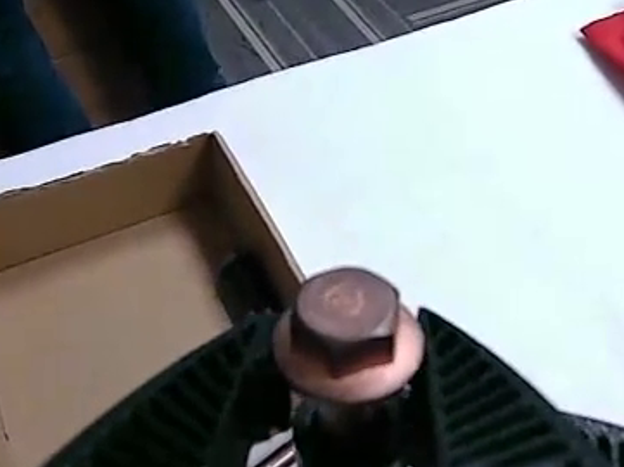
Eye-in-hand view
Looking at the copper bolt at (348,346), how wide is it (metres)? 0.020 meters
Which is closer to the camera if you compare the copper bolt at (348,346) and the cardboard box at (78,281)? The copper bolt
